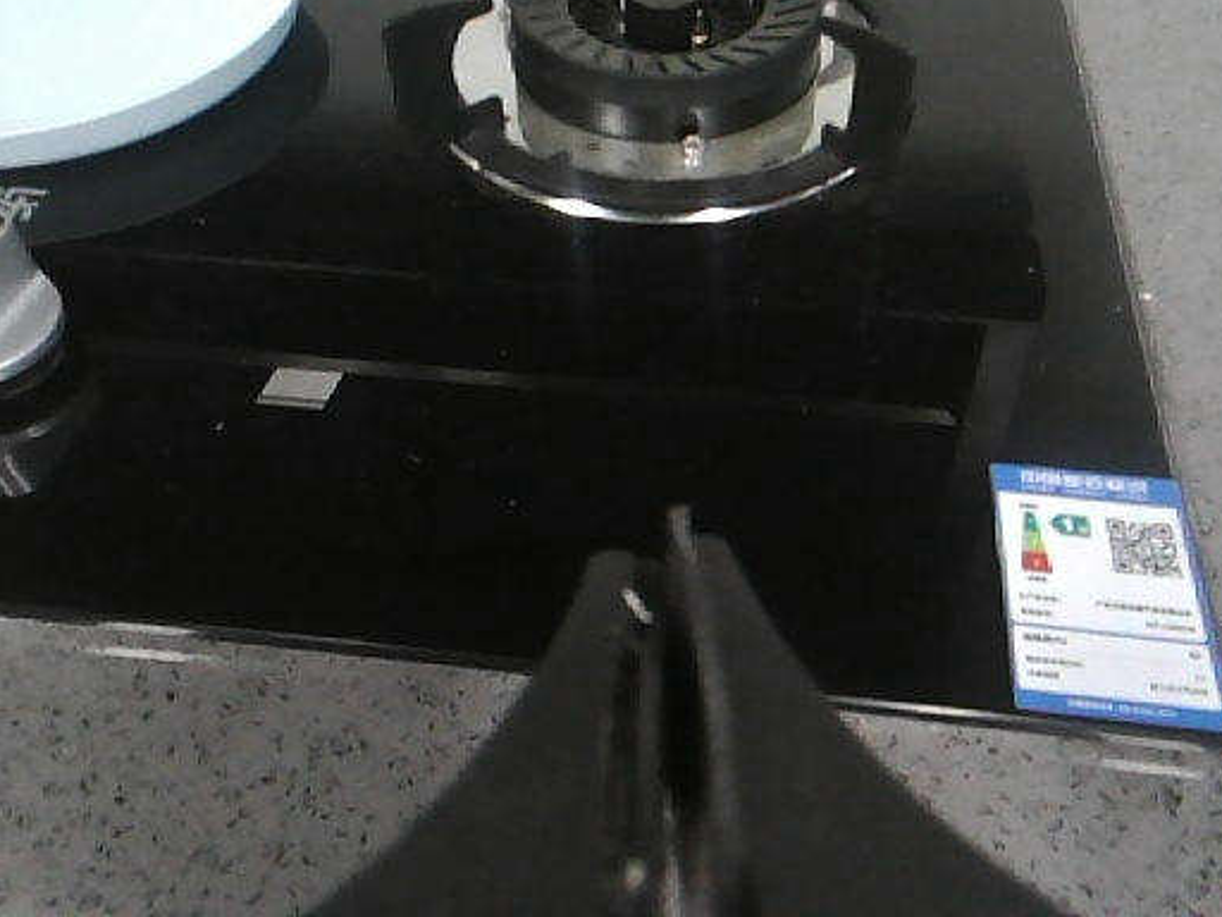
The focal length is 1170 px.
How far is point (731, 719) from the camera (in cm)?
8.1
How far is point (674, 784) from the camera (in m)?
0.101
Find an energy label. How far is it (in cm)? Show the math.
Position in the image: (1106, 595)
Opposite edges: (1006, 612), (1205, 590)
Size in pixels = √((1205 − 1006)² + (612 − 590)²) = 200 px
Real size ≈ 4.7 cm
Distance = focal length × real size / size in pixels = 1170 × 4.7 / 200 = 27.5 cm
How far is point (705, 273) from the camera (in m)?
0.346
